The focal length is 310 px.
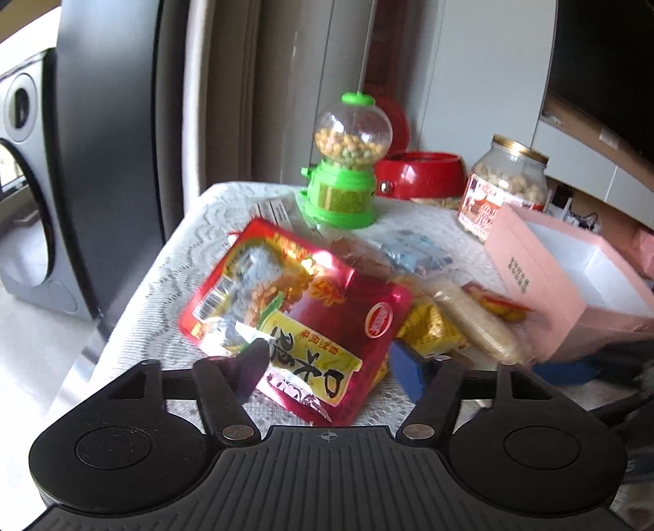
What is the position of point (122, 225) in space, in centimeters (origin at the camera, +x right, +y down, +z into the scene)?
(-49.2, -10.3, 60.6)

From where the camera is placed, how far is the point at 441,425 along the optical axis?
61 millimetres

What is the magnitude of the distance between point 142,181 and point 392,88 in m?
0.962

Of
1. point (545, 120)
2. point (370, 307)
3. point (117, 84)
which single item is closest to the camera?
point (370, 307)

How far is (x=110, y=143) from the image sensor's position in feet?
1.609

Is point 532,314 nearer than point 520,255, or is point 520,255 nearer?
point 532,314

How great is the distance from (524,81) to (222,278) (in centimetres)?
111.7

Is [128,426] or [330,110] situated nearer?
[128,426]

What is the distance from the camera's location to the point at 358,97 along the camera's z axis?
0.946ft

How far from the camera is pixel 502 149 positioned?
32.6 cm

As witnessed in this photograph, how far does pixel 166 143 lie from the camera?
0.521 m

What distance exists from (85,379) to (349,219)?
0.859 m

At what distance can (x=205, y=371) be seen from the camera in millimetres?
88

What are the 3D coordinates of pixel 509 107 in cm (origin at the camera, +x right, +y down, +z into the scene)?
(61.2, -54.6, 79.1)

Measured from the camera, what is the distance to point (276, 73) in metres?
0.644

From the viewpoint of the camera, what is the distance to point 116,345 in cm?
16.4

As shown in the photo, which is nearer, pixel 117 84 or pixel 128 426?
pixel 128 426

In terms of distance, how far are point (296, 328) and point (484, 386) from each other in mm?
99

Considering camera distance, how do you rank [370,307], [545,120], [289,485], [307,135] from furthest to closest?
[545,120]
[307,135]
[370,307]
[289,485]

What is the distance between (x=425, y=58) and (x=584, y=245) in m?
0.790

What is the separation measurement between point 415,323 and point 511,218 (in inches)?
8.27

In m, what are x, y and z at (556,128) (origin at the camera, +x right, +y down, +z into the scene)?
(0.856, -0.526, 0.813)

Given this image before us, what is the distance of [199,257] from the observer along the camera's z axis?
254mm
